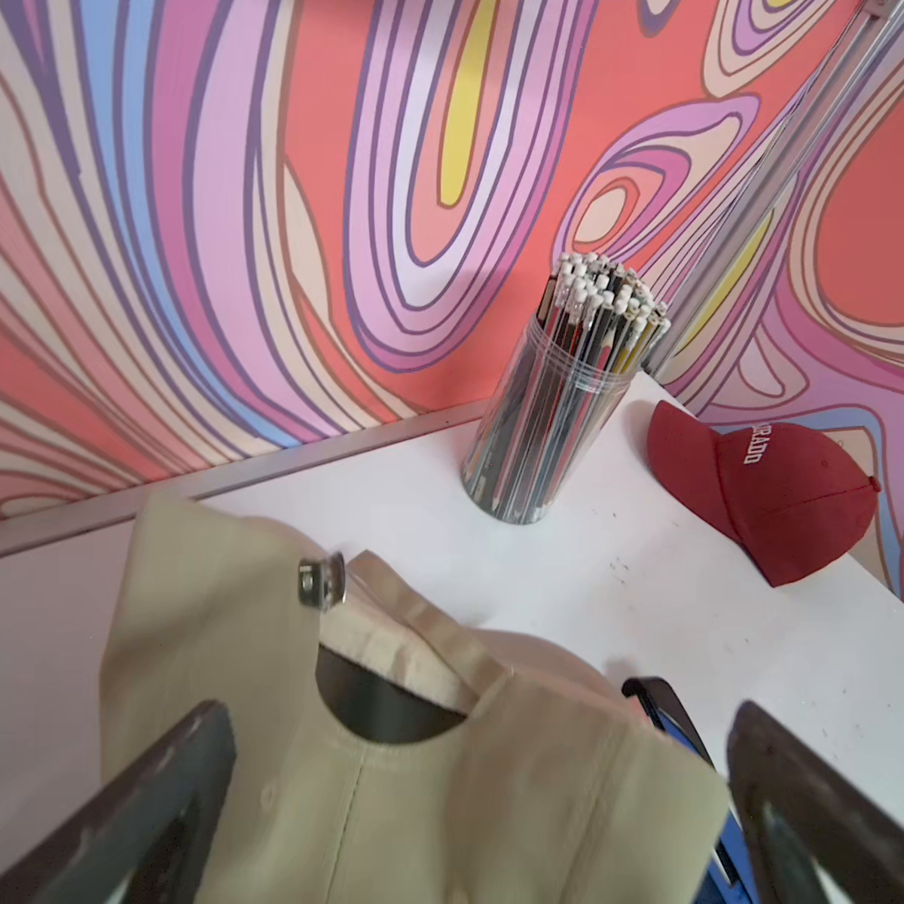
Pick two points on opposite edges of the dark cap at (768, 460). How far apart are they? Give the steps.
Actual span ≈ 13.2 cm
Endpoints: (711, 524), (800, 426)
Span in pixels = √((800 - 711)² + (524 - 426)²) = 132 px
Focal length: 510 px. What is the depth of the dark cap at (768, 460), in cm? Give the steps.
Distance from the camera = focal length × actual span / span in pixels = 510 × 13.2 / 132 = 51.0 cm
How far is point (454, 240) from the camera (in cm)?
39.0
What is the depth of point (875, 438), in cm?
59.3
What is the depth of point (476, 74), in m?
0.315
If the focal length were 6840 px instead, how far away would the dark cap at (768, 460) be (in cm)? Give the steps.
Distance from the camera = focal length × actual span / span in pixels = 6840 × 13.2 / 132 = 684.0 cm
